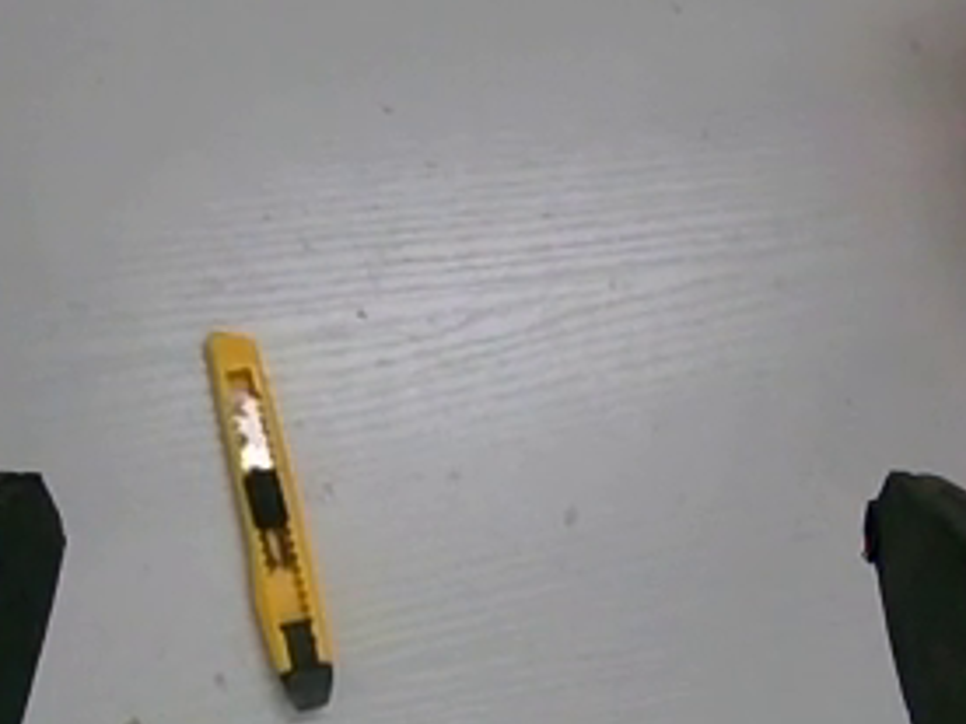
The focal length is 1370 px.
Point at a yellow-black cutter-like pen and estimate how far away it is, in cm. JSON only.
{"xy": [285, 592], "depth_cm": 35.7}
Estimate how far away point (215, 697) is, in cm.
35.0
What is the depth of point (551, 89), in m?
0.421
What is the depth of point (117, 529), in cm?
35.5
